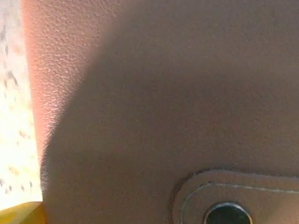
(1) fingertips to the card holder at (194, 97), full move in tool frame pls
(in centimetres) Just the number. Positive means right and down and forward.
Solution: [0, -4, -1]
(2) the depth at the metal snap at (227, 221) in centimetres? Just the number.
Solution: 7
